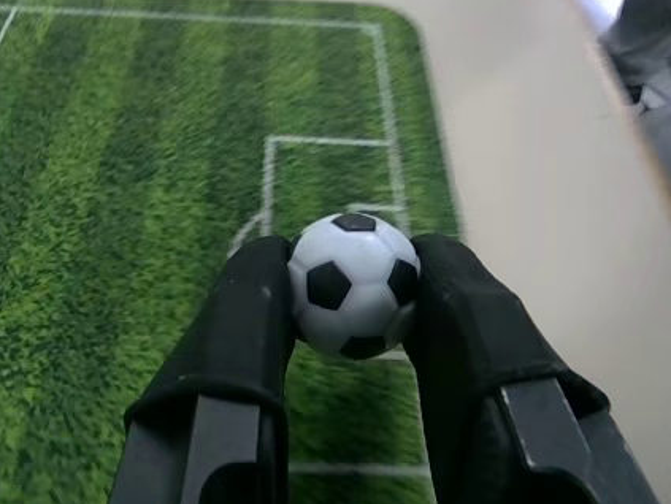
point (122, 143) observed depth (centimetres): 15
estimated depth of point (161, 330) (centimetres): 12
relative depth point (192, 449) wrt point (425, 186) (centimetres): -9
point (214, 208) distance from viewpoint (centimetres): 14
